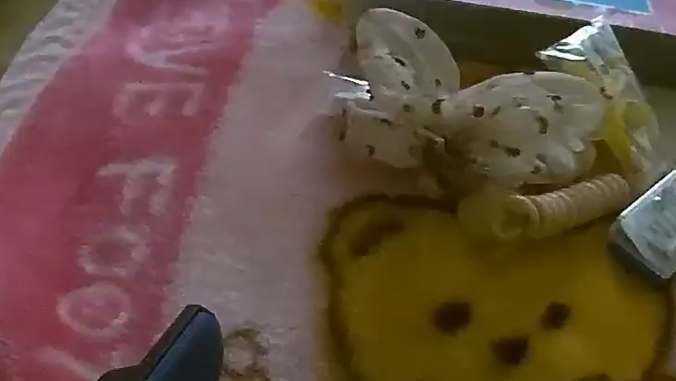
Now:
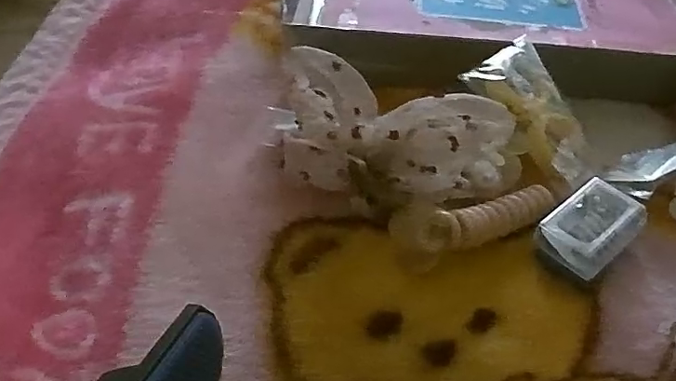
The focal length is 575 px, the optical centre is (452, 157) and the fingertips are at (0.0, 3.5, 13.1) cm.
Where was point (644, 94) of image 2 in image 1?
out of view
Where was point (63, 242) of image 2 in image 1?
[96, 210]
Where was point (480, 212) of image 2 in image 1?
[557, 200]
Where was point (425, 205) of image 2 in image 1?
[499, 189]
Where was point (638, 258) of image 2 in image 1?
out of view
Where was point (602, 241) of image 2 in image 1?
out of view
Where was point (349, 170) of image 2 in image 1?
[423, 146]
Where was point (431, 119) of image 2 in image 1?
[520, 97]
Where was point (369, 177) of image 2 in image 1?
[445, 156]
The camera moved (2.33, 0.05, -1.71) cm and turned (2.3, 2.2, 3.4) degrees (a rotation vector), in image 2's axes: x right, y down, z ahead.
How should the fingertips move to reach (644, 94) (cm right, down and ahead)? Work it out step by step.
Match in image 1: out of view, so can't triangulate
Estimated depth ≈ 35.2 cm
Right of the camera ≈ 12.3 cm
Down from the camera ≈ -4.0 cm
From the fingertips = (right, down, depth) - fingertips = (12.3, -4.0, 35.2) - (0.0, 3.5, 13.1) = (12.3, -7.5, 22.1) cm
Is that point where the fingertips would close? no
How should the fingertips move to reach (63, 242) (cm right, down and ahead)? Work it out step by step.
Match in image 1: (96, 210)
Lens distortion: too large to triangulate
Estimated depth ≈ 23.3 cm
Right of the camera ≈ -19.1 cm
Down from the camera ≈ 4.2 cm
From the fingertips = (right, down, depth) - fingertips = (-19.1, 4.2, 23.3) - (0.0, 3.5, 13.1) = (-19.1, 0.7, 10.2) cm
Is that point where the fingertips would close? no
